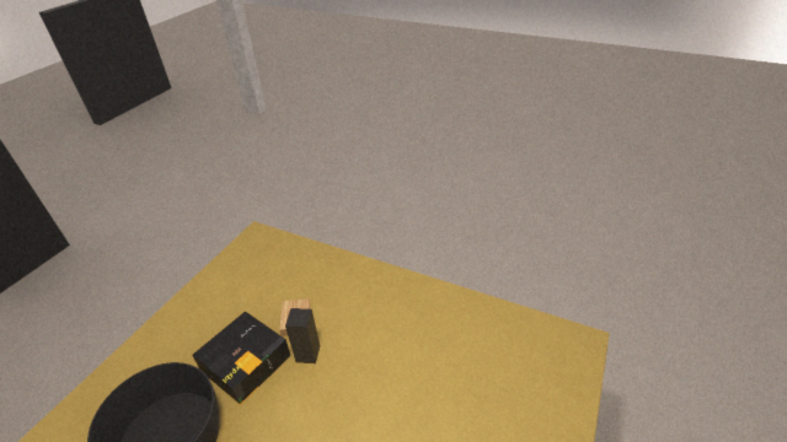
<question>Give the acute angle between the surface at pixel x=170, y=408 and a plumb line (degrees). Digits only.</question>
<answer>90</answer>
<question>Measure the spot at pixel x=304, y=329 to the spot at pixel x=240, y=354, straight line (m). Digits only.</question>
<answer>0.153</answer>
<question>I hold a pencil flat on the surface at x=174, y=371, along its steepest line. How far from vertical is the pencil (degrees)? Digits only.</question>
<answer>5</answer>
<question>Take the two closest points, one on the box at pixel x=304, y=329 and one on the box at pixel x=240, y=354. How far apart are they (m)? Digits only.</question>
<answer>0.015</answer>
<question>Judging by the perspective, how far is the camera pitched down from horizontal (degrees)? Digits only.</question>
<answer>40</answer>
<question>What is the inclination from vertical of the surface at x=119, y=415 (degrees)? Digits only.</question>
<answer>10</answer>
